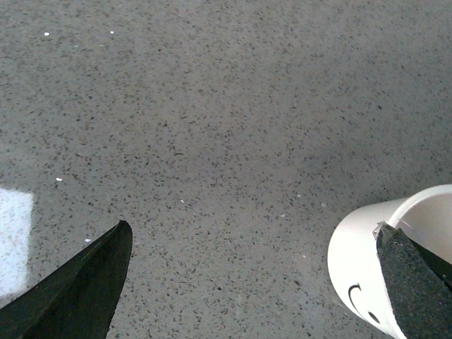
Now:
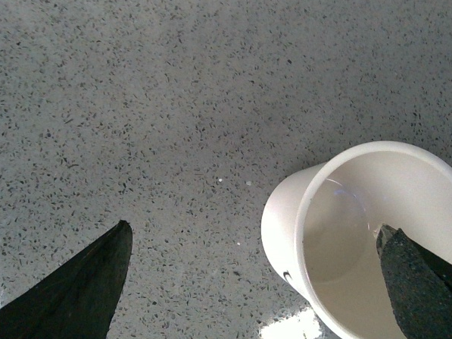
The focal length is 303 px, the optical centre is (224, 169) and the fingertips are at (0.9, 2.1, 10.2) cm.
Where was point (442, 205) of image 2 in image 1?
out of view
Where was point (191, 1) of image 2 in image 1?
[302, 42]
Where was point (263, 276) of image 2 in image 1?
[321, 292]
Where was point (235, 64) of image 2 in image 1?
[330, 100]
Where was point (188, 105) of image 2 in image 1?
[283, 126]
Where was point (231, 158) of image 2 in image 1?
[312, 179]
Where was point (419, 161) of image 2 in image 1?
out of view
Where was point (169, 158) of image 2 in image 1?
[257, 166]
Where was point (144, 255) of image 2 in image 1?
[220, 245]
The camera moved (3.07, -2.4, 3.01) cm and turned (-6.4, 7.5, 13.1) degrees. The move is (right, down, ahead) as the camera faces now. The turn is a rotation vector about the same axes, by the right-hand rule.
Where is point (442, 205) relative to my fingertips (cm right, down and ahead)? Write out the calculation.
Same point in image 1: out of view, so can't triangulate
Depth ≈ 15.9 cm
Right of the camera ≈ 11.6 cm
Down from the camera ≈ 1.9 cm
Offset = (right, down, depth) - fingertips = (11.6, 1.9, 15.9) - (0.9, 2.1, 10.2) = (10.7, -0.2, 5.7) cm
Between the fingers? no
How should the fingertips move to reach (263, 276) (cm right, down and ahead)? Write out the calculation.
Same point in image 1: (321, 292)
Lens distortion: small
With the camera's turn undone = (321, 292) rotated by (6.4, -7.5, -13.1) degrees = (296, 232)
Shift in y = 232 - 276 = -44 px
Pixels from centre = 232 - 169 = 63 px
Depth = (focal length × move down - pixels from centre × move ahead) / shift = (303 × (-2.4) - 63 × 3.01) / (-44) = (-727.2 - 189.63) / (-44) = -916.83 / (-44) = 20.8 cm
Right of the camera = (x - centre x) × depth / focal length = (263 - 224) × 20.8 / 303 = 2.7 cm
Down from the camera = (y - centre y) × depth / focal length = (276 - 169) × 20.8 / 303 = 7.3 cm
Offset = (right, down, depth) - fingertips = (2.7, 7.3, 20.8) - (0.9, 2.1, 10.2) = (1.8, 5.2, 10.6) cm
Between the fingers? no
